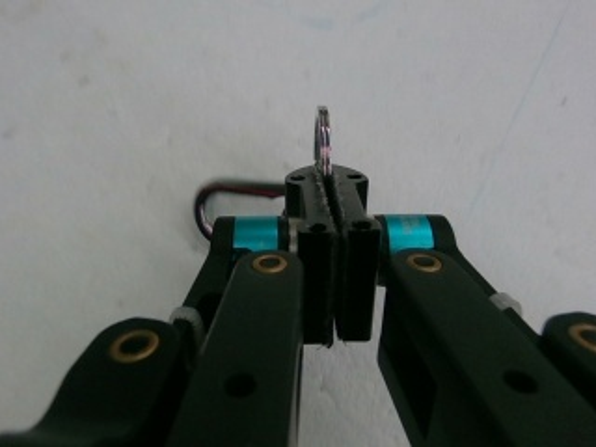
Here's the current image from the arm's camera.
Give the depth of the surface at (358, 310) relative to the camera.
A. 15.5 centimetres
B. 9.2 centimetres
B
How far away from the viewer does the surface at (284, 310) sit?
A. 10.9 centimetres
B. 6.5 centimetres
B
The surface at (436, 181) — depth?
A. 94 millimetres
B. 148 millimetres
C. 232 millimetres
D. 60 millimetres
B
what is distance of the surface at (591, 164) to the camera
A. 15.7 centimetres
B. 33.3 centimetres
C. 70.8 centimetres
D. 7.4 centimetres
A
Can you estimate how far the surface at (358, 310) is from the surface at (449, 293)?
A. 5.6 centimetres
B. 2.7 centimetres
B
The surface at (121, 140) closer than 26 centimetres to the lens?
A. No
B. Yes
B
